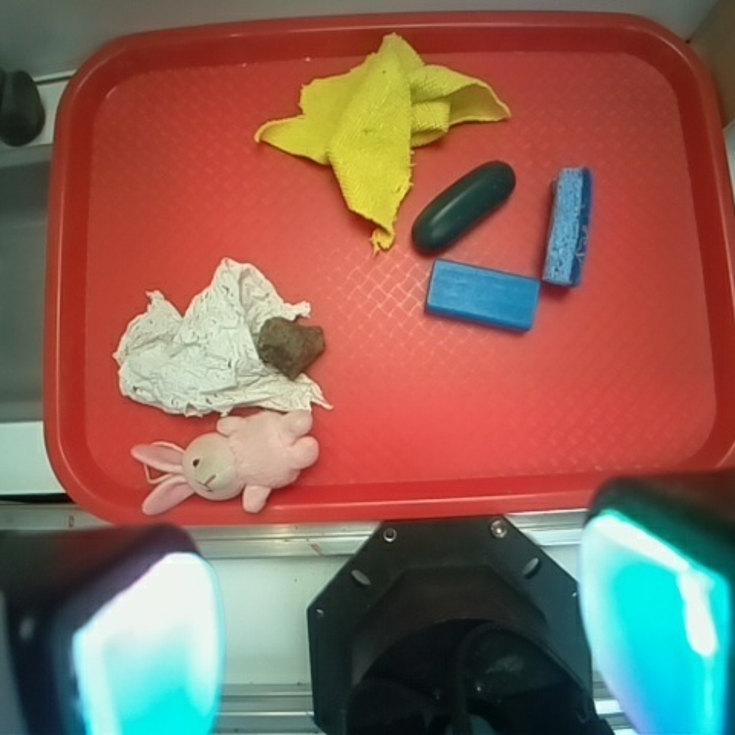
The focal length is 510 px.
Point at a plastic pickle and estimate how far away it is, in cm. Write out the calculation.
Position in the image: (464, 205)
Endpoints: (414, 245), (511, 167)
Size in the image = √((511 - 414)² + (245 - 167)²) = 124 px
Physical size ≈ 7.2 cm
Depth = focal length × physical size / size in the image = 510 × 7.2 / 124 = 29.6 cm
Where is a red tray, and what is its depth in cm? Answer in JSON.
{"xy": [628, 383], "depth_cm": 29.5}
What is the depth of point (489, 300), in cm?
28.2
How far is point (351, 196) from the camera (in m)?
0.280
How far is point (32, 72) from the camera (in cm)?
30.9
